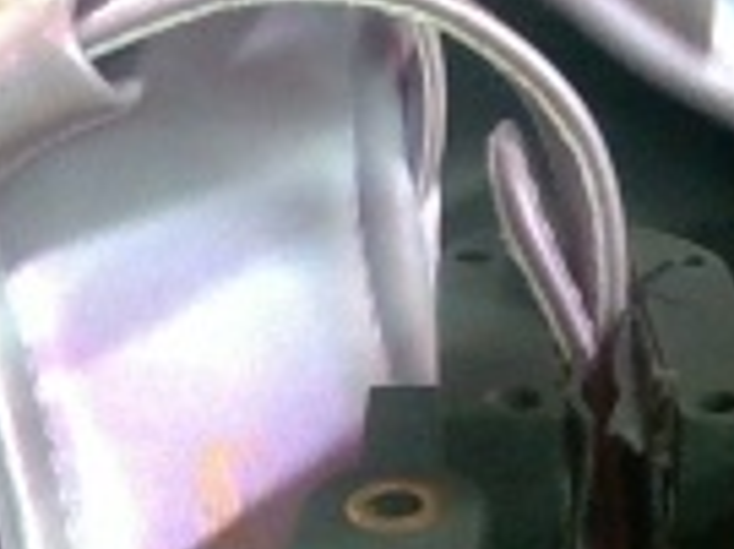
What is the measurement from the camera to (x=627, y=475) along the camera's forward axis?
91 millimetres

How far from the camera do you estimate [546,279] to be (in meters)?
0.108

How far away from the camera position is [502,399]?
0.088m

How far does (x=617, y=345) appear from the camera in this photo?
102 millimetres

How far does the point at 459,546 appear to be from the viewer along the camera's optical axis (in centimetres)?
7.2

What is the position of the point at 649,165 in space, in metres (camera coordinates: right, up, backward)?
(0.044, 0.017, -0.182)

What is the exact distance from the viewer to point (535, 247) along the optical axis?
11.2 cm

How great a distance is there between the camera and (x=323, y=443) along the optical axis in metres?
0.117

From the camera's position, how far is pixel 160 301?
4.84 inches

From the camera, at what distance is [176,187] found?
0.124m
